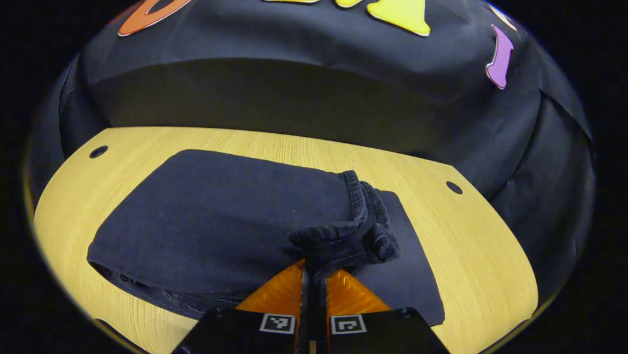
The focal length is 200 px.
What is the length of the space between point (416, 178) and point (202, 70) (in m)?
0.472

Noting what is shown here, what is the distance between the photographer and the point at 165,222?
0.139 metres

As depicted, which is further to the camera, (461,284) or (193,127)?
(193,127)

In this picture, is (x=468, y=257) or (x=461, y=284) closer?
(x=461, y=284)

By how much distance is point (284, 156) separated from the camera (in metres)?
0.311

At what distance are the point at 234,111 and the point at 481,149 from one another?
0.702 m

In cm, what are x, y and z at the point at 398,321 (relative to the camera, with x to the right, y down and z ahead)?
(3.8, 7.5, 5.7)

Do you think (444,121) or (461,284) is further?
(444,121)

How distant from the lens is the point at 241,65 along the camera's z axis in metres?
0.260

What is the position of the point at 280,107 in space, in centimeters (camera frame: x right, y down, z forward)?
(-6.4, -14.9, 33.3)

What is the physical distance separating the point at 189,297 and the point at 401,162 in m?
0.444

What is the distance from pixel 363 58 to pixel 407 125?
0.192 m

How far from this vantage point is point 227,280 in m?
0.115

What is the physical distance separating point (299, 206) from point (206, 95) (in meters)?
0.292

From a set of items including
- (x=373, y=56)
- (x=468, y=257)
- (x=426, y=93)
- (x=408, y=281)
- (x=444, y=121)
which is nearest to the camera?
(x=408, y=281)

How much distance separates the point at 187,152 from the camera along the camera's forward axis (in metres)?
0.238

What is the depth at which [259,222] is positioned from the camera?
172mm

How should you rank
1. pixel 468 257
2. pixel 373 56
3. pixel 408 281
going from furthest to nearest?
pixel 373 56, pixel 468 257, pixel 408 281

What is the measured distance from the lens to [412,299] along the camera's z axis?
0.123 m

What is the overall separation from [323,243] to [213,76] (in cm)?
34.4

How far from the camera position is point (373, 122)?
382 mm

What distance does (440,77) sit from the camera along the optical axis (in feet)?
0.944

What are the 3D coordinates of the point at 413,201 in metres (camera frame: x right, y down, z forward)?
(0.161, 0.044, 0.277)
